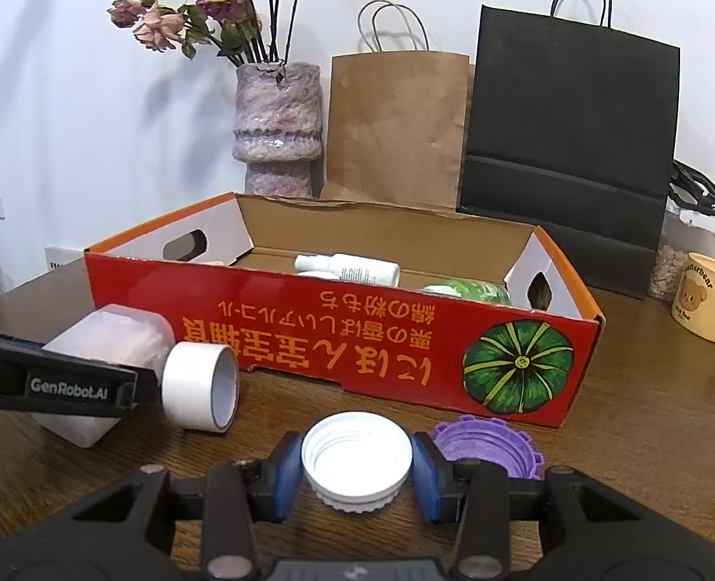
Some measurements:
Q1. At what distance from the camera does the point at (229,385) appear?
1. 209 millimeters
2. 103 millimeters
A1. 1

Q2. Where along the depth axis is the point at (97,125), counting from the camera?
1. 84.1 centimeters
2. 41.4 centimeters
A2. 1

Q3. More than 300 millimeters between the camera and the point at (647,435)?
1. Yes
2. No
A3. 2

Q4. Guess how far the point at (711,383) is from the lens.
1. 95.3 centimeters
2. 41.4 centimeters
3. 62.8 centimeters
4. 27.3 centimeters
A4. 4

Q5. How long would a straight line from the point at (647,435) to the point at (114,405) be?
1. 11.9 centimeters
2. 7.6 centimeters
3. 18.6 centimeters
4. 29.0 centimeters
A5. 4

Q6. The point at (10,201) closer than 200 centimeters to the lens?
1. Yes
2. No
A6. 1

